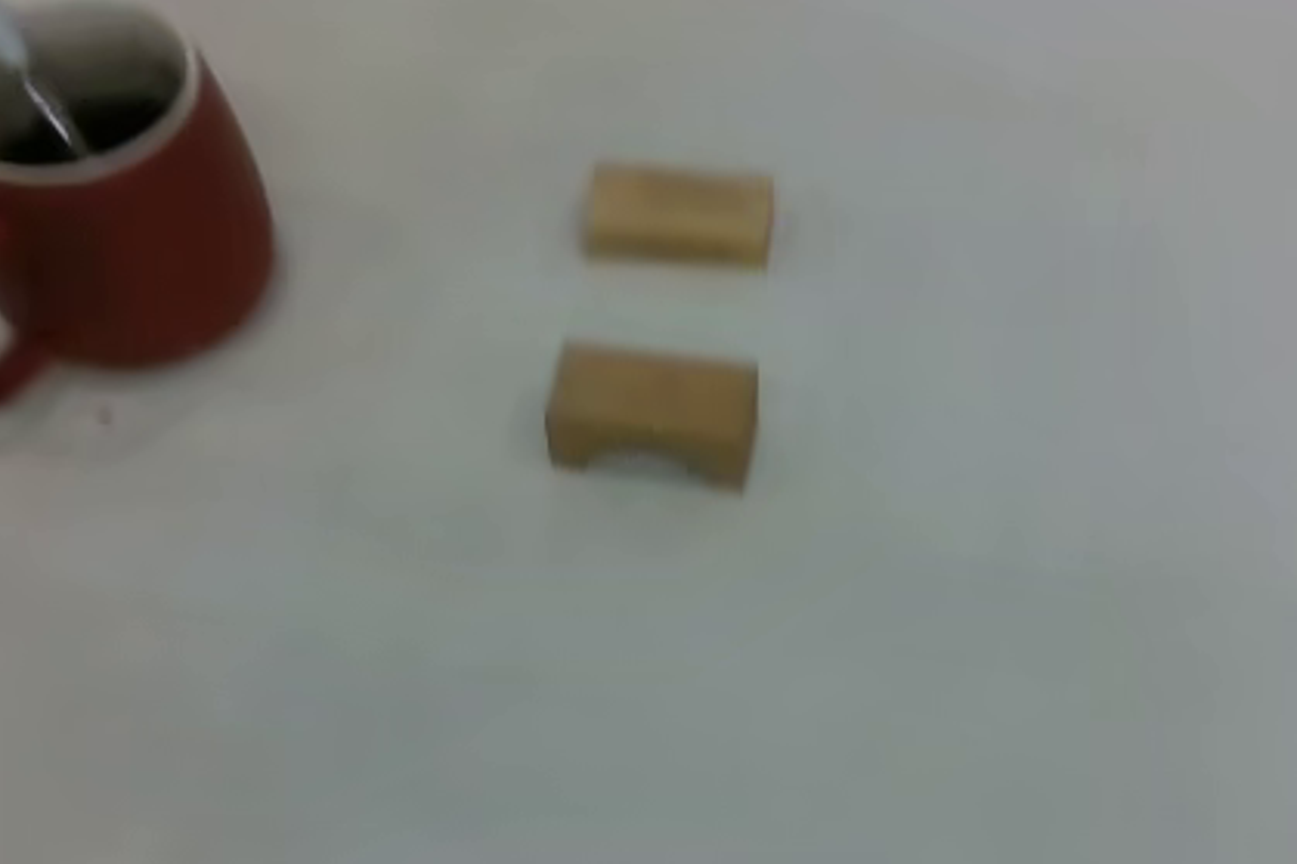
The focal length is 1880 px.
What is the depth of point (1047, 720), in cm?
53.0
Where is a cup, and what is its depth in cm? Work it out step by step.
Location: (125, 230)
Edge pixels: (28, 14), (118, 366)
Apparent size = sqrt((118 - 28)**2 + (366 - 14)**2) = 363 px
Actual size ~ 10.8 cm
Depth = focal length * actual size / apparent size = 1880 * 10.8 / 363 = 55.9 cm
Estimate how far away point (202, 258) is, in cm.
57.3
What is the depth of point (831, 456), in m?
0.575
